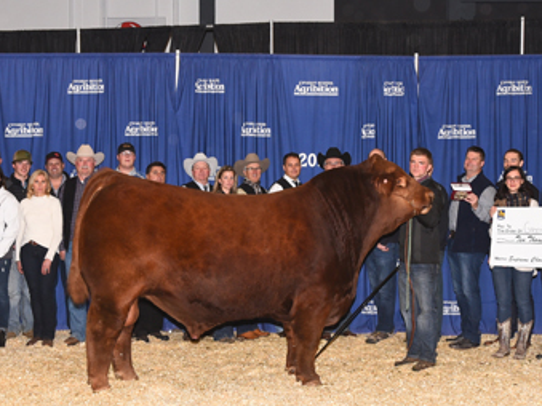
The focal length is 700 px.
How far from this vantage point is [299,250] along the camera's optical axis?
199 inches

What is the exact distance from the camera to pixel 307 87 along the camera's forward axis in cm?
847

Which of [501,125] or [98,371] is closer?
[98,371]

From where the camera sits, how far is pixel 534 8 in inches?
429

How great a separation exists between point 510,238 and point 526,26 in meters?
4.08

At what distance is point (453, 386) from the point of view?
5.36 m

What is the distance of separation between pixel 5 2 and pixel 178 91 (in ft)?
15.2

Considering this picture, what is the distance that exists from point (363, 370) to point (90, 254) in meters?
2.53

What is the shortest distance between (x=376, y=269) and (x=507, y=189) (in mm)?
1556

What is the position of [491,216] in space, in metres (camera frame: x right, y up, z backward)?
(2.06, -0.13, -6.54)

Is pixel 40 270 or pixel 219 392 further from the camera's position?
pixel 40 270

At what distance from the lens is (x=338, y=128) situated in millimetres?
8472

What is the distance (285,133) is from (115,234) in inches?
159

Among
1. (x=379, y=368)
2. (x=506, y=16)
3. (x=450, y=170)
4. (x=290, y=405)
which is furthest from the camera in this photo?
(x=506, y=16)

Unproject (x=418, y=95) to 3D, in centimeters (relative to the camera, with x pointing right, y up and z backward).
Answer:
(175, 127, -837)

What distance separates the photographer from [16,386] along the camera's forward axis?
531 cm

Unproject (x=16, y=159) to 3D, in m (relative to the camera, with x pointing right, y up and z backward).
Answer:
(-2.63, 0.45, -7.35)

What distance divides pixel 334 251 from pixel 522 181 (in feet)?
7.69

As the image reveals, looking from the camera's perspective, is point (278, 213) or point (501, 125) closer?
point (278, 213)

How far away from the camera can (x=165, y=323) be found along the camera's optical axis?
8102mm

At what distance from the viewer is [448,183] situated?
8298mm

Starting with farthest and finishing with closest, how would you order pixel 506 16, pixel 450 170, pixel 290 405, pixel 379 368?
1. pixel 506 16
2. pixel 450 170
3. pixel 379 368
4. pixel 290 405

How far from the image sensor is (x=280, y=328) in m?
7.95
